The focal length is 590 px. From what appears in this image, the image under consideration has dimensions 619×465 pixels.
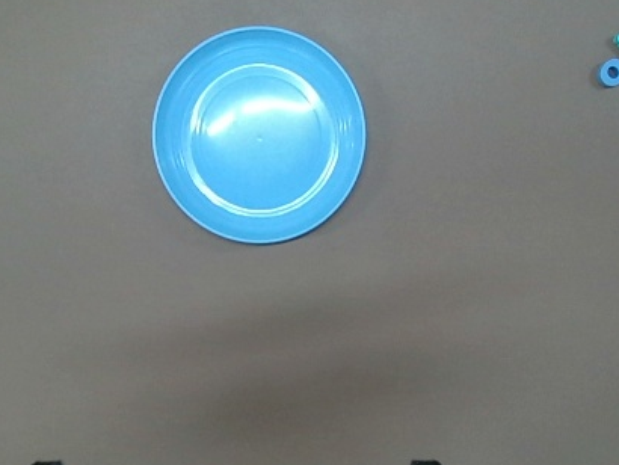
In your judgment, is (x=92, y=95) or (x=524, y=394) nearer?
(x=92, y=95)

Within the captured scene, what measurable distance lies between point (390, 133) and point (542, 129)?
14.7 cm

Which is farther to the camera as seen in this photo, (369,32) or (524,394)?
(524,394)

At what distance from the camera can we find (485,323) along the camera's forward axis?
1.932 ft

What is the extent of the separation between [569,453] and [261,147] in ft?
1.447

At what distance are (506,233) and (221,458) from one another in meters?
0.364

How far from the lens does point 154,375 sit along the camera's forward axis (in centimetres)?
57.7

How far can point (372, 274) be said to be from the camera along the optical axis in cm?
57.9

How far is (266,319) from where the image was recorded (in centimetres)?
57.8

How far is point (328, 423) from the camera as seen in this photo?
58.8cm

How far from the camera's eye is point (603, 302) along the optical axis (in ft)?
1.945

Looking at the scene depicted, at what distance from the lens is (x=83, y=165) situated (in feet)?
1.829

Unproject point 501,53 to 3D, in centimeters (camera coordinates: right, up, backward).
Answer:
(18.1, 16.9, -56.9)

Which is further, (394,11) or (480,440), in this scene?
(480,440)

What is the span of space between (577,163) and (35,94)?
526 millimetres

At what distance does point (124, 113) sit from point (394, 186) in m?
0.269

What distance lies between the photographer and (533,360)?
0.594 m

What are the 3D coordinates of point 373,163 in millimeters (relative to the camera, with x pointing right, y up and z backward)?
(61, 66, -571)

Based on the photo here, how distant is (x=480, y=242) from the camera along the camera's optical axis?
58.2 centimetres

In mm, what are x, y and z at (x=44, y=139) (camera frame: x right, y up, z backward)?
(-256, 90, -553)

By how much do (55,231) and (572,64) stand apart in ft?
1.721
